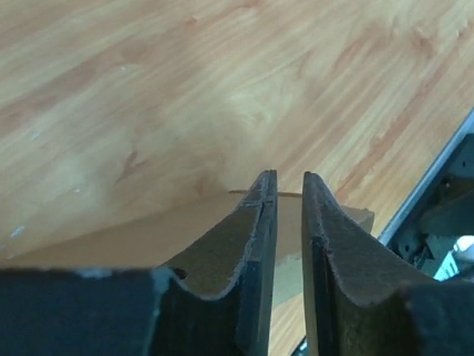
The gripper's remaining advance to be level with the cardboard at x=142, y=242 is 0.041m.
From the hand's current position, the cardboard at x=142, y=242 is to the left.
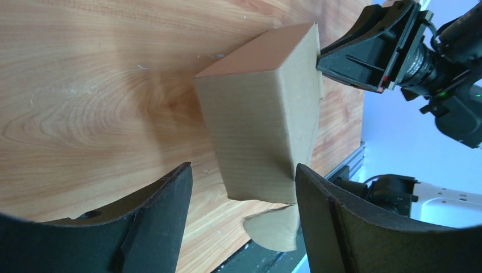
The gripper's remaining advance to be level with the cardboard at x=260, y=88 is 0.024m.
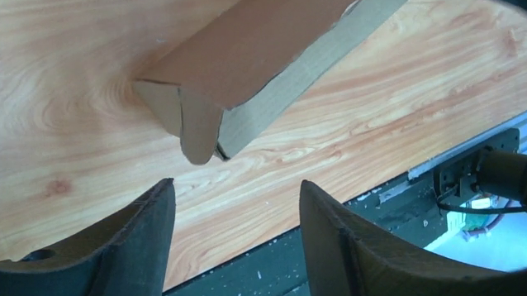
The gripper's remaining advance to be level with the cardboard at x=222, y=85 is 0.054m.
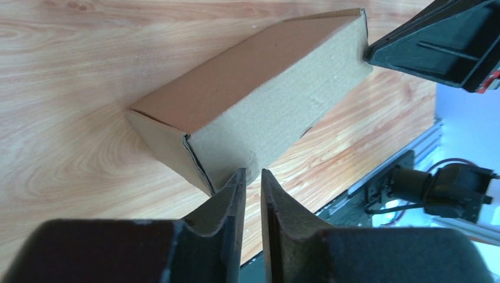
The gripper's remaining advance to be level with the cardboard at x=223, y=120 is 0.013m.
